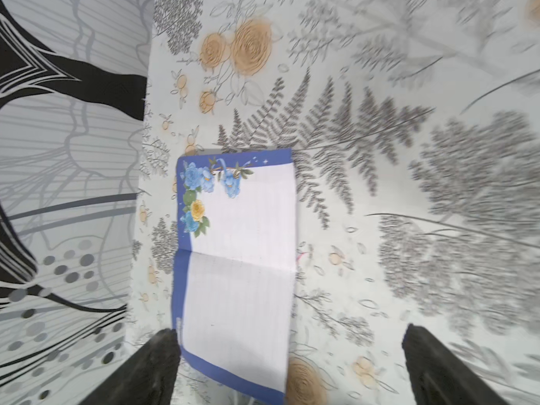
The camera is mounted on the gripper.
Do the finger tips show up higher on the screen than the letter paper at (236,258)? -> No.
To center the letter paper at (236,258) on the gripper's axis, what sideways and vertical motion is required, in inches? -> Move the gripper 1.7in to the left and 2.3in down.
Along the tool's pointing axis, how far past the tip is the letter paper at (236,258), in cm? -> 11.0cm in the pointing direction.
